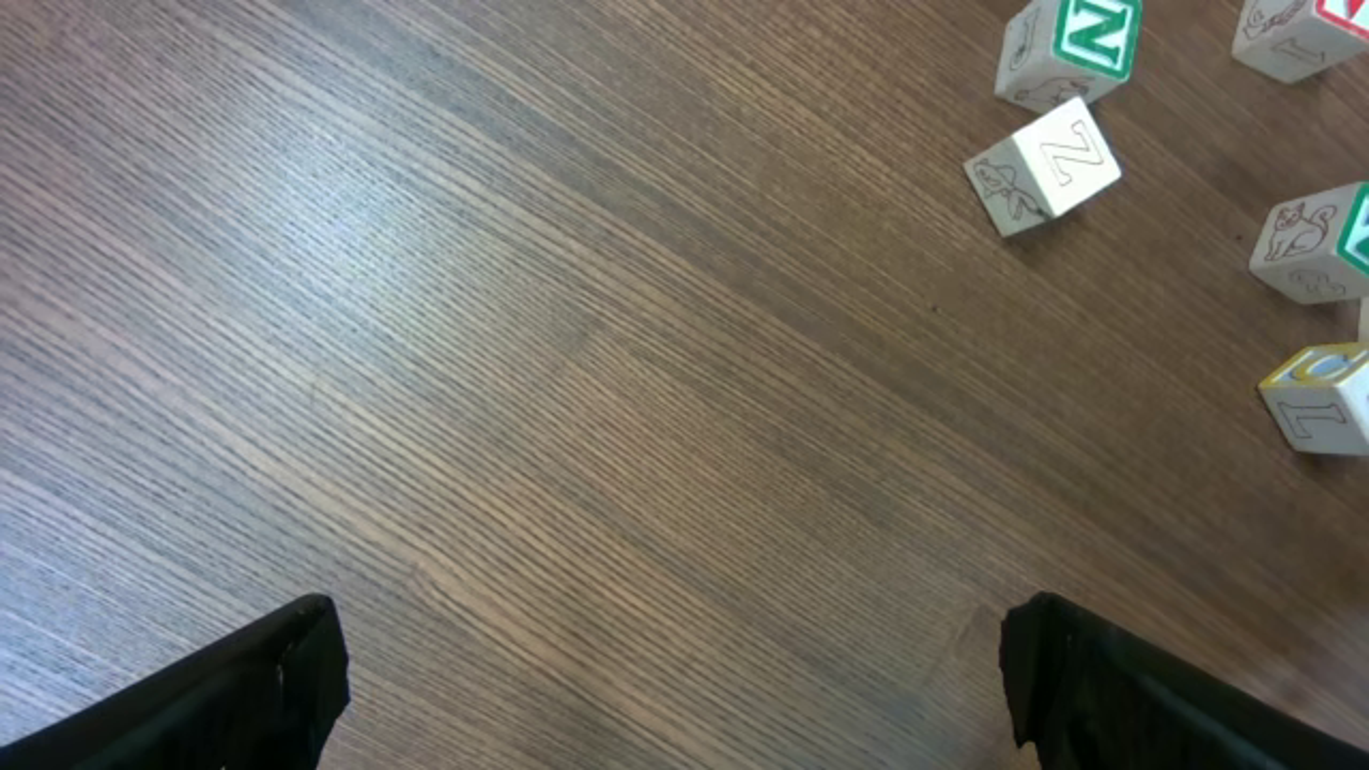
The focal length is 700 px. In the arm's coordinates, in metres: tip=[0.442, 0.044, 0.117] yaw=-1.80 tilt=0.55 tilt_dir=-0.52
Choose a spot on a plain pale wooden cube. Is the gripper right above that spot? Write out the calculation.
Plain pale wooden cube: at (1049, 167)
Where the gripper would land: (613, 517)
Error right in the image ≈ 0.136 m
Error up in the image ≈ 0.115 m
Image right, in the arm's axes = (cos(yaw), sin(yaw)) = (cos(-1.80), sin(-1.80)) = (-0.227, -0.974)
Image up, in the arm's axes = (-sin(yaw), cos(yaw)) = (0.974, -0.227)
Move = error right × image right + error up × image up = 0.136 × (-0.227, -0.974) + 0.115 × (0.974, -0.227) = (0.081, -0.159) m
New position = tip + move = (0.442, 0.044) + (0.081, -0.159) = (0.523, -0.115) m
Distance to move = √(0.081² + (-0.159)²) = 0.178 m
Lined up (within 0.02 m)? 0.178 ≥ 0.02, so no
